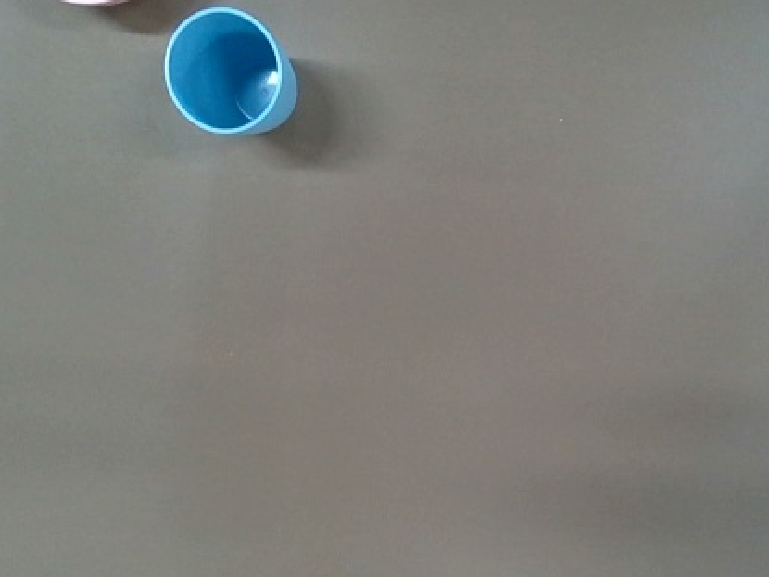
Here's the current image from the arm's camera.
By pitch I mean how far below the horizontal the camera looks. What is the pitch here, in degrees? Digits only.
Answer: 81
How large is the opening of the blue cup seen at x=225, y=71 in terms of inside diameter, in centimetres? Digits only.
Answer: 7.1
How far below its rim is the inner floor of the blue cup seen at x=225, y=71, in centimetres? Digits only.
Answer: 10.5
